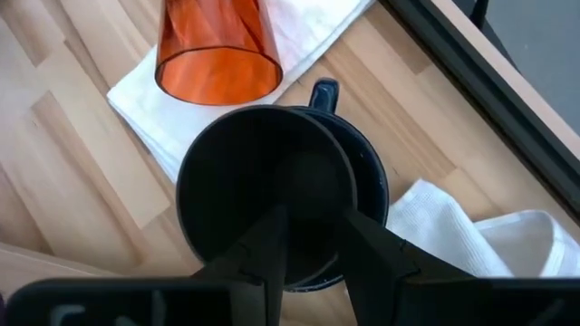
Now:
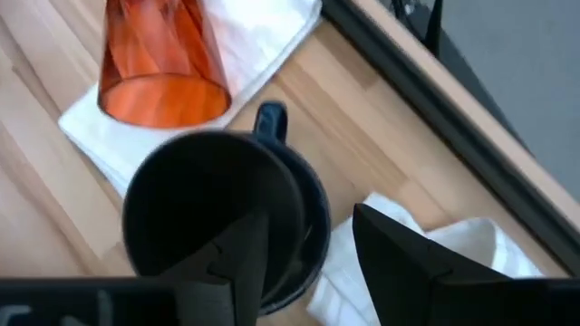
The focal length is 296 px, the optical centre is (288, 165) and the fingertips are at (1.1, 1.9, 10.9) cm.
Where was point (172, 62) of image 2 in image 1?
[229, 34]
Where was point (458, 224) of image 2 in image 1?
[510, 215]
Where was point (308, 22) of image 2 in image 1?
[360, 3]
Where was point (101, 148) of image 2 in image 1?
[147, 122]
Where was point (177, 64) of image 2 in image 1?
[233, 37]
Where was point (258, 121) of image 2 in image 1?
[313, 98]
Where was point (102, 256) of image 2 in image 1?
[143, 226]
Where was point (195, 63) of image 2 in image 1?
[252, 36]
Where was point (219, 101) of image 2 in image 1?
[271, 78]
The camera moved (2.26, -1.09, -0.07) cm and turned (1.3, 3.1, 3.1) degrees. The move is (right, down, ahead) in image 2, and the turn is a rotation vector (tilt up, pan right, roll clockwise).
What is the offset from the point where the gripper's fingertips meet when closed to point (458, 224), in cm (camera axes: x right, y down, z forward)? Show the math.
Same point in image 1: (510, 215)
Lens distortion: small
Corrected for the turn = (510, 215) rotated by (-1.3, -3.1, -3.1) degrees = (489, 209)
Disparity in x = 489 − 458 = 31 px
Pixels from centre = 489 − 288 = 201 px
Depth = (focal length × move right − pixels from centre × move ahead) / disparity = (296 × 2.26 − 201 × (-0.07)) / 31 = (668.96 − (-14.07)) / 31 = 683.03 / 31 = 22.0 cm
Right of the camera ≈ 12.8 cm
Down from the camera ≈ 4.4 cm
From the fingertips = (right, down, depth) − fingertips = (12.8, 4.4, 22.0) − (1.1, 1.9, 10.9) = (11.7, 2.5, 11.1) cm
If I closed now, would that point be between the fingertips? no
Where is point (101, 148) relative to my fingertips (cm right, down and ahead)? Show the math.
Same point in image 1: (147, 122)
Lens distortion: small, but the parallax is too slight for a reliable depth
Estimated depth ≈ 26.3 cm
Right of the camera ≈ -16.9 cm
Down from the camera ≈ -1.6 cm
From the fingertips = (right, down, depth) − fingertips = (-16.9, -1.6, 26.3) − (1.1, 1.9, 10.9) = (-18.0, -3.5, 15.4) cm
If I closed now, would that point be between the fingertips? no
